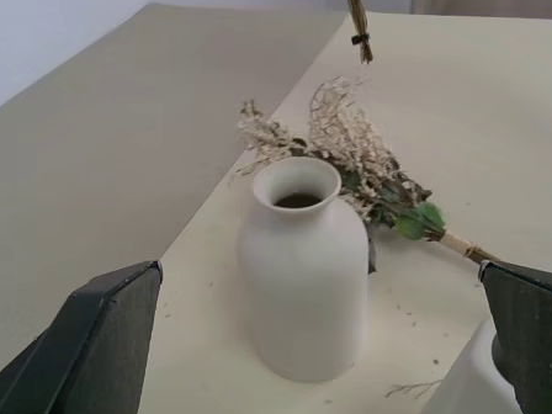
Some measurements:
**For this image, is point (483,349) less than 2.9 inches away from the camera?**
No

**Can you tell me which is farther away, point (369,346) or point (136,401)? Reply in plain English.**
Point (369,346), by depth.

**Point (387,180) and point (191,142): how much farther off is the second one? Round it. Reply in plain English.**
It's 7 inches farther away.

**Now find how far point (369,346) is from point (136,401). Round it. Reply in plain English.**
It's about 10 inches.

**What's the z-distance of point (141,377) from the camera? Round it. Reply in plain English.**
It's about 4 inches away.

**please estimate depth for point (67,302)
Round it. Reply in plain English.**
About 3 inches.

